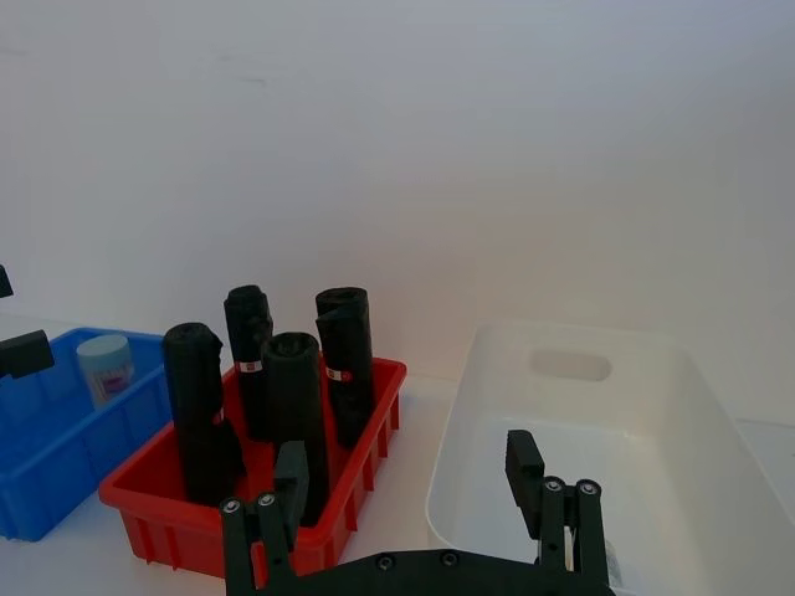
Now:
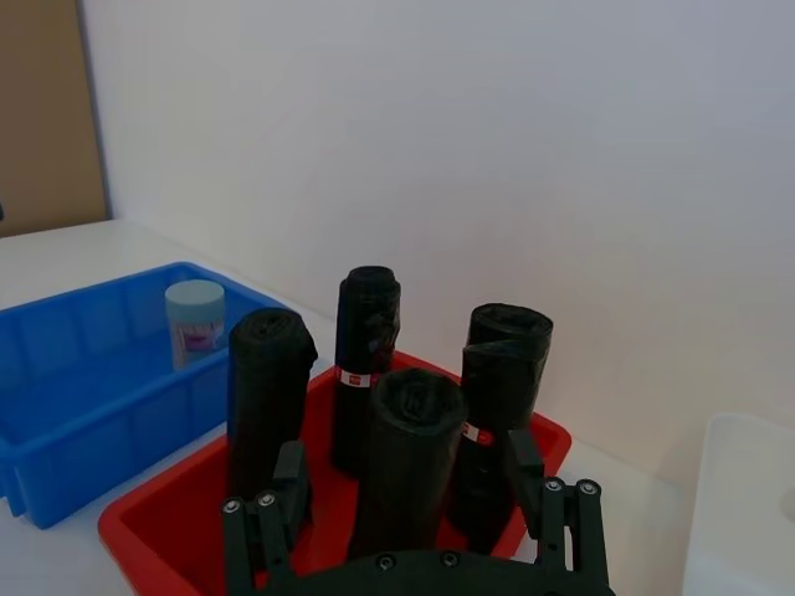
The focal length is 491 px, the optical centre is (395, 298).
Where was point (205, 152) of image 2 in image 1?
[67, 232]
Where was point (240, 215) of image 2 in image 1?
[114, 279]
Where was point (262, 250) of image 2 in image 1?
[143, 304]
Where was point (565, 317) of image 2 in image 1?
[389, 292]
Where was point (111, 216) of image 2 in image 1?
out of view
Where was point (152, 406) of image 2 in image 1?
[99, 430]
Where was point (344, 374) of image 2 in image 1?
[242, 365]
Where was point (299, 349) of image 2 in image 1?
[210, 342]
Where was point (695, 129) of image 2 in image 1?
[427, 155]
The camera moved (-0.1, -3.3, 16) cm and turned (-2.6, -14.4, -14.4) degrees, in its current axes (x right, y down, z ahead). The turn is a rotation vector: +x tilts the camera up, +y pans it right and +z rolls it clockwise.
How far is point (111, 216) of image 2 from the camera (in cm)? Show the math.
Match in image 1: out of view, so can't triangulate
Depth by eye ≈ 81.3 cm
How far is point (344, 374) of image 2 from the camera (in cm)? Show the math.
Match in image 1: (242, 365)
Lens distortion: small
Corrected for the turn = (242, 365) rotated by (2.6, 14.4, 14.4) degrees = (361, 317)
Parallax in y = 317 - 374 = -57 px
Pixels from centre = 317 - 298 = 19 px
Depth = (focal length * move down - pixels from centre * move ahead) / parallax = (491 * (-3.3) - 19 * 16) / (-57) = (-1620.3 - 304) / (-57) = -1924.3 / (-57) = 33.8 cm
